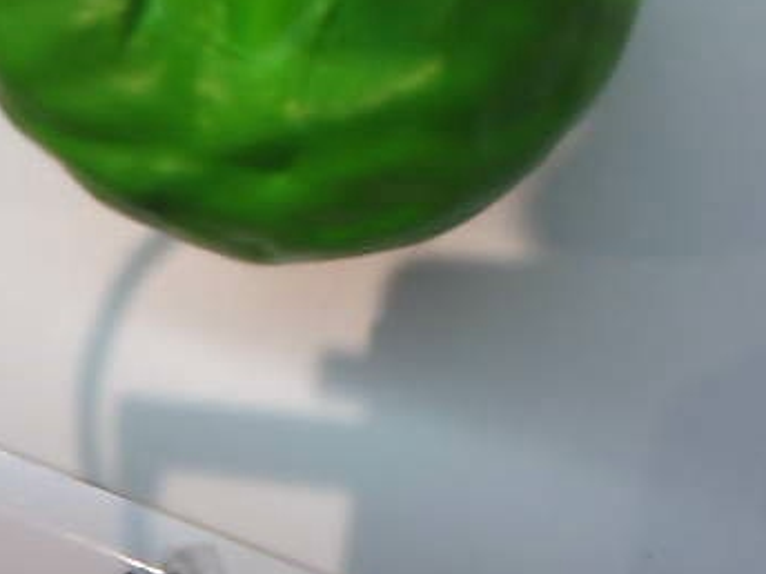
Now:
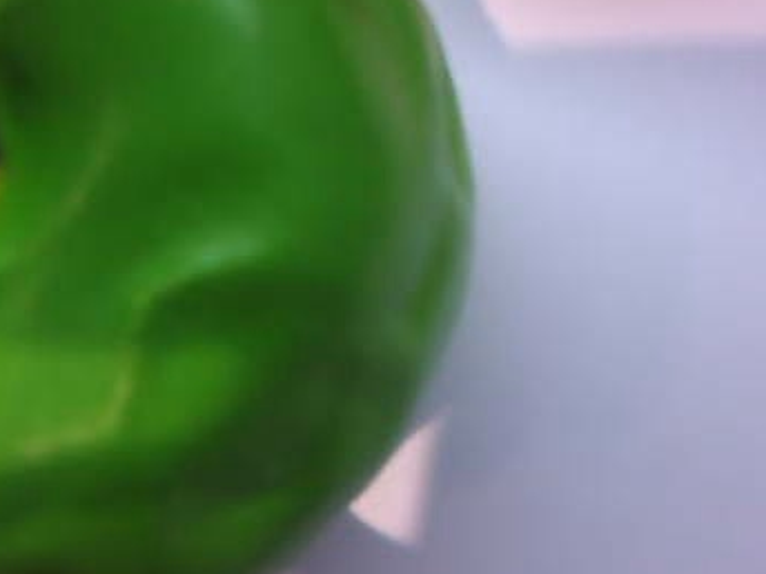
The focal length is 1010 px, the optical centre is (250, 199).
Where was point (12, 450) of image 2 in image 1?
moved
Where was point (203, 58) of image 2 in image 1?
moved
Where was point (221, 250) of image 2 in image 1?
moved
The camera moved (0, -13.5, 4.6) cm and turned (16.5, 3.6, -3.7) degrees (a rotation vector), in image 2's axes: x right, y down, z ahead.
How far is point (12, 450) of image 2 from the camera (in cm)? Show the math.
Match in image 1: it moved, so can't triangulate
Depth by eye ≈ 6.1 cm
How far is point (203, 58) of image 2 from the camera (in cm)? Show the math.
Match in image 1: it moved, so can't triangulate
Depth by eye ≈ 6.0 cm
